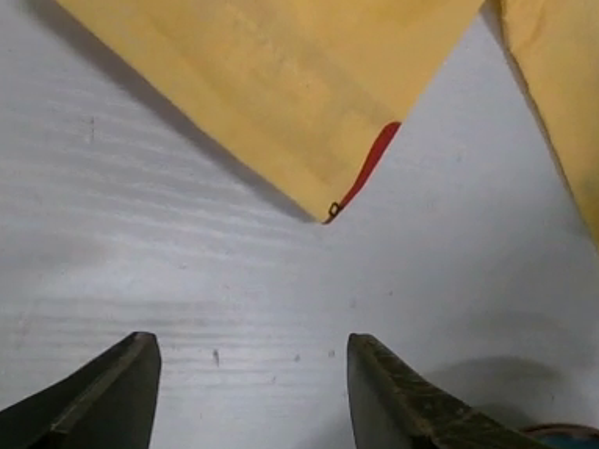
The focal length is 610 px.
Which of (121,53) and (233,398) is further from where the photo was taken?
(233,398)

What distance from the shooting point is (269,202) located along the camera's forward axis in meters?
0.18

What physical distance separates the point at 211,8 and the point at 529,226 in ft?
0.47

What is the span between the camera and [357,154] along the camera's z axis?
0.628 ft

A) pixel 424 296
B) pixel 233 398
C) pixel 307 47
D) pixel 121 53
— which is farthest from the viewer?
pixel 424 296

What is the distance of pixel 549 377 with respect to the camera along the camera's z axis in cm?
27.0

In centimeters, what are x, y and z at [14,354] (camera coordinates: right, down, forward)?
(-7.8, 3.5, 16.1)

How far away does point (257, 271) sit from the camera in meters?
0.19

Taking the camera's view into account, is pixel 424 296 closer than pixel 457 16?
No

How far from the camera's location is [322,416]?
21.7 centimetres

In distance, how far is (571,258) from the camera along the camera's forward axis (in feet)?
0.83

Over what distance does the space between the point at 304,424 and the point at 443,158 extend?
0.10 metres

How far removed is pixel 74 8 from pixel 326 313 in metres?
0.12

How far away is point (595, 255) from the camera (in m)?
0.26

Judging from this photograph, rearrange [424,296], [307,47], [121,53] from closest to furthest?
[121,53] → [307,47] → [424,296]

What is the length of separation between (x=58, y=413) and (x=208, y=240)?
0.302 feet

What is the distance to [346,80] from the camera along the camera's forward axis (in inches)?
7.20

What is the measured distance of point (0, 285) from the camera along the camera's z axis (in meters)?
0.15

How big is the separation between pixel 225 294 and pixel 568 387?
0.18 meters

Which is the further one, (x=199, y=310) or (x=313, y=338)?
(x=313, y=338)

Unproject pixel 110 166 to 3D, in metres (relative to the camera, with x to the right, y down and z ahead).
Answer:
(-0.049, -0.015, 0.159)

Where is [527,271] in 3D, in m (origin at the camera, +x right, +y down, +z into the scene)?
(0.090, 0.019, 0.243)

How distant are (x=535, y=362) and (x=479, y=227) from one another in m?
0.08
